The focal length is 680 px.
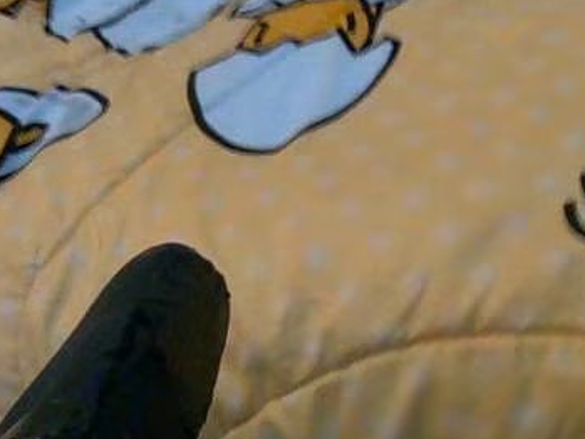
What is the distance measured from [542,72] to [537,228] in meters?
0.110

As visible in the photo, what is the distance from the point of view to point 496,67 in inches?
14.59

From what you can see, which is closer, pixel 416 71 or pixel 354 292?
pixel 354 292

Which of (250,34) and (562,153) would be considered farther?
(250,34)

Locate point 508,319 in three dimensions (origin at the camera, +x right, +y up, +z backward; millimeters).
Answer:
(91, -42, -278)

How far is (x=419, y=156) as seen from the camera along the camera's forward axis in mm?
336

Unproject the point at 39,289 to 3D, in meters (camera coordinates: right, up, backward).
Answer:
(-0.128, -0.036, -0.361)

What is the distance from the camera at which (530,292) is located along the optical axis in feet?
0.914

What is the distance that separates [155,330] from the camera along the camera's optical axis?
80mm

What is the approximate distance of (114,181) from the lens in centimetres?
39.3

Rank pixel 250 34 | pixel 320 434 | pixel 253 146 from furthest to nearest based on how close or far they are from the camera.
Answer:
pixel 250 34
pixel 253 146
pixel 320 434

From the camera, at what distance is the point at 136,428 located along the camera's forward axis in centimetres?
6.8

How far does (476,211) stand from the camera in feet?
0.994

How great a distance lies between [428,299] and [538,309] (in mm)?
47

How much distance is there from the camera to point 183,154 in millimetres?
394

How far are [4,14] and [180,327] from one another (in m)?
0.583

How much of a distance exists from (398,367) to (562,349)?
0.069 metres

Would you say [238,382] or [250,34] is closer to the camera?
[238,382]

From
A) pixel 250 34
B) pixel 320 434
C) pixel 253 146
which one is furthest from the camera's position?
pixel 250 34

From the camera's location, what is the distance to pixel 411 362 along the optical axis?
0.931 ft

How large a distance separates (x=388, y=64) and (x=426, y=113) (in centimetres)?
6.0

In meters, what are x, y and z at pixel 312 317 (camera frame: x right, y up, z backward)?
(0.009, -0.043, -0.298)

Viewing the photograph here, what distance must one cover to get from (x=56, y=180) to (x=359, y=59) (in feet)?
0.632
